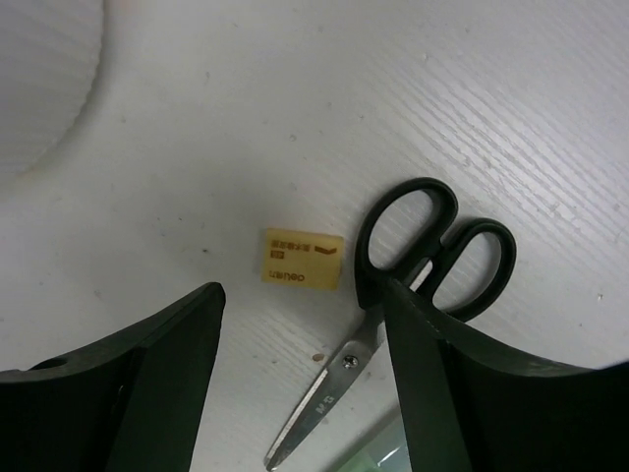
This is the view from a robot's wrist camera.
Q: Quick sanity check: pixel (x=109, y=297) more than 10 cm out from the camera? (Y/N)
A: Y
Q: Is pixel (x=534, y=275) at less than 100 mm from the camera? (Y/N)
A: N
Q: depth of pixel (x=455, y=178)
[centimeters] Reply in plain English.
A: The z-distance from the camera to pixel (x=455, y=178) is 16.2 cm.
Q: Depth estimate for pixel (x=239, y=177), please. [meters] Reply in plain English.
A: The distance from the camera to pixel (x=239, y=177) is 0.166 m.
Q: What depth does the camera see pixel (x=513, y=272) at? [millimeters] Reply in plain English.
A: From the viewpoint of this photo, pixel (x=513, y=272) is 167 mm away.
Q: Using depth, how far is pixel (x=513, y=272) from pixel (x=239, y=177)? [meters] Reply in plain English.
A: distance from pixel (x=513, y=272) to pixel (x=239, y=177) is roughly 0.125 m
